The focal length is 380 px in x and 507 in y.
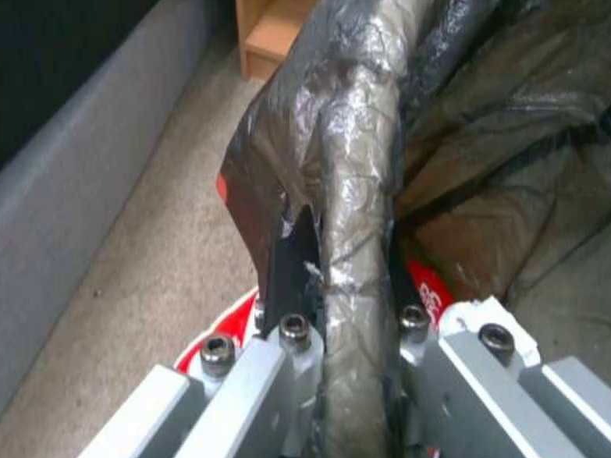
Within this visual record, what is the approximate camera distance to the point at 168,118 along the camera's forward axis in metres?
0.71

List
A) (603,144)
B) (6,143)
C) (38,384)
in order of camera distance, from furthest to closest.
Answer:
1. (38,384)
2. (6,143)
3. (603,144)

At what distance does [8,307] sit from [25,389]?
0.11 m

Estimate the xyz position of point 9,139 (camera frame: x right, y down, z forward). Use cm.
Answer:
(-32.1, -7.3, 38.7)

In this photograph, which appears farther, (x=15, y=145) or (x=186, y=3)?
(x=186, y=3)

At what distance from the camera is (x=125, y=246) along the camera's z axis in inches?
23.06

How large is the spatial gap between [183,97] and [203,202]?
0.21 m

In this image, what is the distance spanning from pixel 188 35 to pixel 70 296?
1.340 ft

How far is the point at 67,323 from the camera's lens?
52.0 centimetres

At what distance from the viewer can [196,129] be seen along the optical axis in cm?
71.2

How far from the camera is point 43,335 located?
49.3 centimetres

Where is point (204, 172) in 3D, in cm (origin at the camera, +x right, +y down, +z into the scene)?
(-18.0, -7.4, 66.5)

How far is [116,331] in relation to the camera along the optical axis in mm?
521

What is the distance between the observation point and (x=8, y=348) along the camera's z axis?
1.435 ft

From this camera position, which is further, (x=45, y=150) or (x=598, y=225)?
(x=45, y=150)

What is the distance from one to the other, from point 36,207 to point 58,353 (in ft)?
0.55

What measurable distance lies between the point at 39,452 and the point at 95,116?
0.33m

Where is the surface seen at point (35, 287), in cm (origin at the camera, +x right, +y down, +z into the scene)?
(-34.4, 5.6, 45.6)

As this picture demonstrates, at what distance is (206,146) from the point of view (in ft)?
2.28

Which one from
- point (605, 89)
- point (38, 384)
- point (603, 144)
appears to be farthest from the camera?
point (38, 384)

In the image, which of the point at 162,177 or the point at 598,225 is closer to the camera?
the point at 598,225

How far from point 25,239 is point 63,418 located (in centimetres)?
18.0

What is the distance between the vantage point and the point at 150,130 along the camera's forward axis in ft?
2.11
